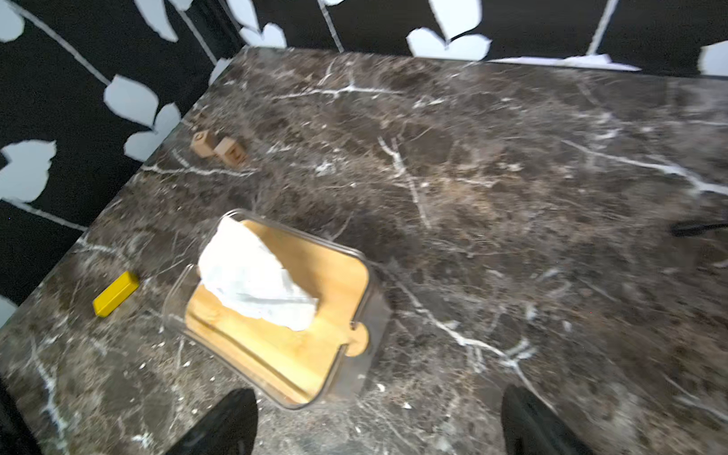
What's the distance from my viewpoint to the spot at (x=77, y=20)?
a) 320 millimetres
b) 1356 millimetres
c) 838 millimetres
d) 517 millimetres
d

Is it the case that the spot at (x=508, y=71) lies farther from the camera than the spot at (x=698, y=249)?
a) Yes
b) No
a

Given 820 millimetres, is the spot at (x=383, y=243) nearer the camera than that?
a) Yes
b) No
a

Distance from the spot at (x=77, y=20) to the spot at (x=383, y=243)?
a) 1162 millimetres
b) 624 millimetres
b

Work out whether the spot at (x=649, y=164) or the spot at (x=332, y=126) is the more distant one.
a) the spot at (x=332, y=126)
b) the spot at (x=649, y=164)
a

